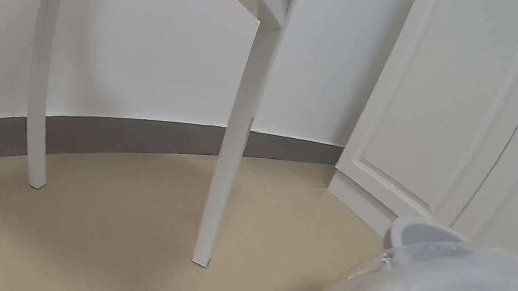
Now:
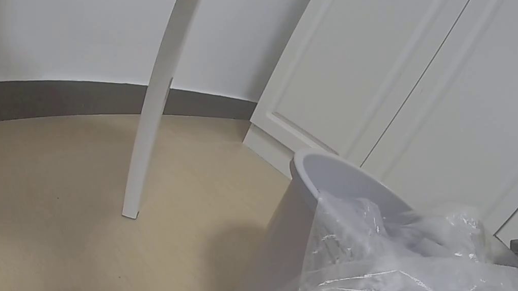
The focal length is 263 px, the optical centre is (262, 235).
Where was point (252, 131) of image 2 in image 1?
[337, 177]
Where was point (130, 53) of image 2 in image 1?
[215, 96]
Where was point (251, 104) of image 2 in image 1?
[337, 149]
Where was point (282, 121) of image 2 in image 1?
[370, 168]
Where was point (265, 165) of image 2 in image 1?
[350, 214]
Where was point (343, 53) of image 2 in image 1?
[435, 95]
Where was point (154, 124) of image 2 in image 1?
[233, 165]
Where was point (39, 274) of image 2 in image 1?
out of view
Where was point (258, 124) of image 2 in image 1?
[344, 171]
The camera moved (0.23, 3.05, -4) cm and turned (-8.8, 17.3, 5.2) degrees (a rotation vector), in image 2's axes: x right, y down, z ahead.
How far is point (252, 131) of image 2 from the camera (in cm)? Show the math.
In image 1: (337, 177)
Lens distortion: small
Corrected for the turn = (337, 177) rotated by (8.8, -17.3, -5.2) degrees = (250, 132)
Parallax in x = 250 − 252 = -2 px, too small to triangulate
Depth ≈ 88.6 cm
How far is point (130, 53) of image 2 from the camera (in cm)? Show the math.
In image 1: (215, 96)
Lens distortion: too large to triangulate
Depth ≈ 57.3 cm
